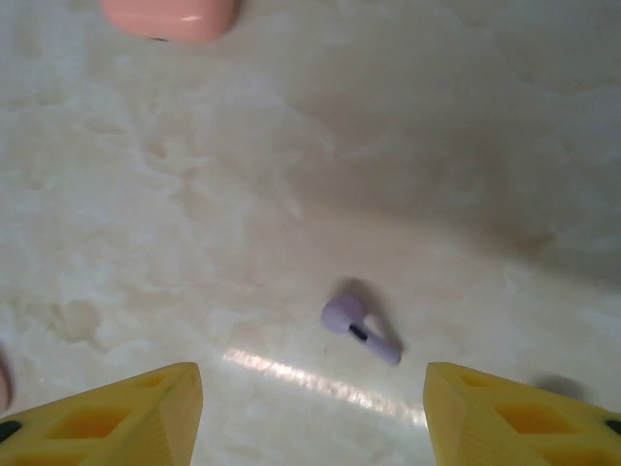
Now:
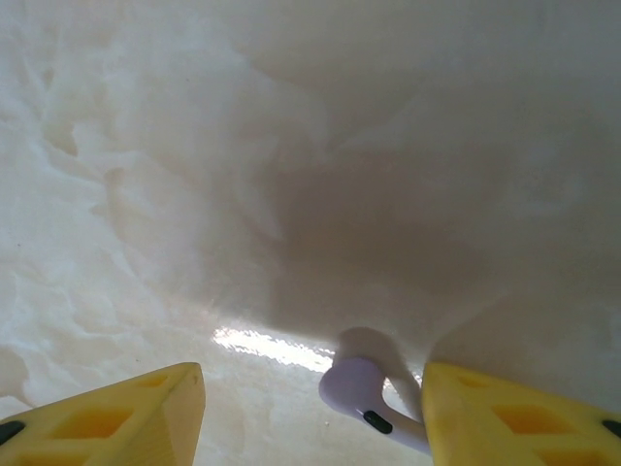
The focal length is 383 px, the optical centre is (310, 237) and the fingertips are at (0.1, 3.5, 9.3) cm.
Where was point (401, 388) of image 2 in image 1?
[377, 321]
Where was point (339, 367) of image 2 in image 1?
[334, 301]
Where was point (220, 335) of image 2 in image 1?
[253, 285]
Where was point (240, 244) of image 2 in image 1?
[272, 220]
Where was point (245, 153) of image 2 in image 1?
[281, 159]
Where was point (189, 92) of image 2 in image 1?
[247, 120]
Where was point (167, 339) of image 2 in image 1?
[214, 290]
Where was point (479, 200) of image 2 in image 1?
[425, 192]
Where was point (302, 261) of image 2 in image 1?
[313, 232]
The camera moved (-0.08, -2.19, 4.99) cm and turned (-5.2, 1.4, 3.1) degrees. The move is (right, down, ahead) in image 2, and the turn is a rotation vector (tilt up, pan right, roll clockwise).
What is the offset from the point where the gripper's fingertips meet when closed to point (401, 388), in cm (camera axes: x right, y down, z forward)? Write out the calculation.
Same point in image 1: (377, 321)
Lens distortion: small
Without the rotation = (377, 321) rotated by (5.2, -1.4, -3.1) degrees = (370, 282)
Disparity in y = 282 − 388 = -106 px
Pixels from centre = 282 − 237 = 45 px
Depth = (focal length × move down − pixels from centre × move ahead) / disparity = (383 × (-2.19) − 45 × 4.99) / (-106) = (-838.77 − 224.55) / (-106) = -1063.32 / (-106) = 10.0 cm
Right of the camera = (x − centre x) × depth / focal length = (401 − 310) × 10.0 / 383 = 2.4 cm
Down from the camera = (y − centre y) × depth / focal length = (388 − 237) × 10.0 / 383 = 3.9 cm
From the fingertips = (right, down, depth) − fingertips = (2.4, 3.9, 10.0) − (0.1, 3.5, 9.3) = (2.3, 0.4, 0.7) cm
Would closing now pinch that exact spot? maybe
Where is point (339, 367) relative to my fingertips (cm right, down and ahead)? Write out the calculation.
Same point in image 1: (334, 301)
Lens distortion: small
Without the rotation = (334, 301) rotated by (5.2, -1.4, -3.1) degrees = (327, 265)
Disparity in y = 265 − 367 = -102 px
Pixels from centre = 265 − 237 = 28 px
Depth = (focal length × move down − pixels from centre × move ahead) / disparity = (383 × (-2.19) − 28 × 4.99) / (-102) = (-838.77 − 139.72) / (-102) = -978.49 / (-102) = 9.6 cm
Right of the camera = (x − centre x) × depth / focal length = (339 − 310) × 9.6 / 383 = 0.7 cm
Down from the camera = (y − centre y) × depth / focal length = (367 − 237) × 9.6 / 383 = 3.3 cm
From the fingertips = (right, down, depth) − fingertips = (0.7, 3.3, 9.6) − (0.1, 3.5, 9.3) = (0.6, -0.2, 0.3) cm
Would closing now pinch that exact spot? yes
